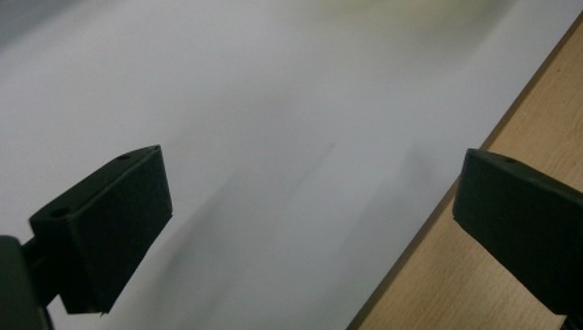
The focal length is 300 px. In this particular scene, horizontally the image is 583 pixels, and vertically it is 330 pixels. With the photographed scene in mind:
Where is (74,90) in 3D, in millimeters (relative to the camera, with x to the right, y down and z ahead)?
(-105, -36, 143)

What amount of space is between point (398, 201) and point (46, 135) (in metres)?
0.16

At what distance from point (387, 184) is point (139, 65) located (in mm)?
131

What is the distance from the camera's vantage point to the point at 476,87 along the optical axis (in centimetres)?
13.6

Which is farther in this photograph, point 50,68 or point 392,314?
point 50,68

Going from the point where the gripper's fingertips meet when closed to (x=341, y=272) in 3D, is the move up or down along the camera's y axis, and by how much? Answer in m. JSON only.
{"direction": "down", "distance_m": 0.037}

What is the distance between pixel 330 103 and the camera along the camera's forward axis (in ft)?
0.44

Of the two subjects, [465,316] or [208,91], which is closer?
[465,316]

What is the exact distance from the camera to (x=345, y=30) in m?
0.15

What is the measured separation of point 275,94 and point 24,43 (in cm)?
13.8

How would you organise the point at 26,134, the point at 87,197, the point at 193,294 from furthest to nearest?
the point at 26,134 → the point at 193,294 → the point at 87,197

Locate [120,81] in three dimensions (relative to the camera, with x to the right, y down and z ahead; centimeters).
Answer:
(-8.3, -4.1, 14.4)

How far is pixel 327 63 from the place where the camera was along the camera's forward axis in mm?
144

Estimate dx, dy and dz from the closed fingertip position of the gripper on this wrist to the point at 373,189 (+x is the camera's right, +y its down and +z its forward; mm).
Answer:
(23, 8, 7)

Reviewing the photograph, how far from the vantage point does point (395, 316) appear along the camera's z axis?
11.4 centimetres

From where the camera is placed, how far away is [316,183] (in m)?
0.12

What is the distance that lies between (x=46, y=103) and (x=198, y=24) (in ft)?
0.27

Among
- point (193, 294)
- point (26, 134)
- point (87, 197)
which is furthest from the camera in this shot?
point (26, 134)

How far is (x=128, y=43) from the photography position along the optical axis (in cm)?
15.4

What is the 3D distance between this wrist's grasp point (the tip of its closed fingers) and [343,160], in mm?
17

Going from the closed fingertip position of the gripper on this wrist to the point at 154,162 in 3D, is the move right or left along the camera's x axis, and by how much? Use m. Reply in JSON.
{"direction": "left", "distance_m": 0.048}

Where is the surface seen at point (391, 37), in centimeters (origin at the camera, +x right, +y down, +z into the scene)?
(5.0, -6.4, 14.9)

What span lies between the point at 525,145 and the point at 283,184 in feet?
0.38

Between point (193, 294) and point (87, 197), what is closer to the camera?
point (87, 197)

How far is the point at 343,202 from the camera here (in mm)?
117

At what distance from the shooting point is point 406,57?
0.14m

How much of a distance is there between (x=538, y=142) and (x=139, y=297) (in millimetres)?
183
